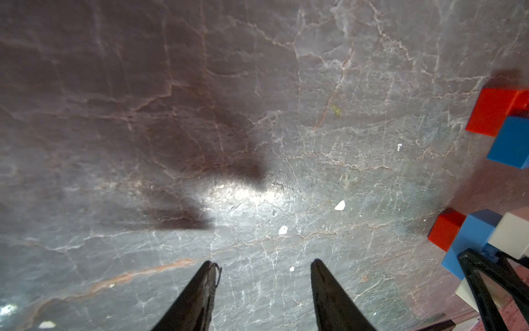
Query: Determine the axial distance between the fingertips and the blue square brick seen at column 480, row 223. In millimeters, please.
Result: I'd say 68mm.
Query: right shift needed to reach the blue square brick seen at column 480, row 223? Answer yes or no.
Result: yes
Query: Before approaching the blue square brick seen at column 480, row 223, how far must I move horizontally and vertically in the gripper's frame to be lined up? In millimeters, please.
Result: You'd move 202mm right and 35mm down.
